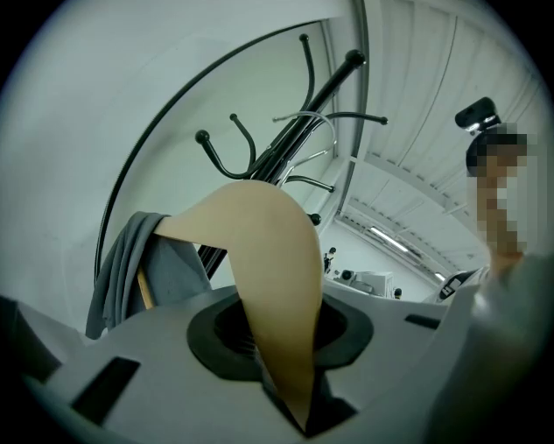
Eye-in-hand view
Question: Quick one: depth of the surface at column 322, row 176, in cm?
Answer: 156.4 cm

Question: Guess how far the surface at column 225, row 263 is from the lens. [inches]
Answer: 38.5 in

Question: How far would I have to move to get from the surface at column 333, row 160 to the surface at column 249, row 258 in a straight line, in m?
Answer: 1.862 m

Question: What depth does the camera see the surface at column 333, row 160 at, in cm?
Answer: 155.8 cm

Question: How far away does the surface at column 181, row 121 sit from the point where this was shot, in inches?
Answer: 12.0 in

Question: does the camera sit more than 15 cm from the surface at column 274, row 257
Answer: no

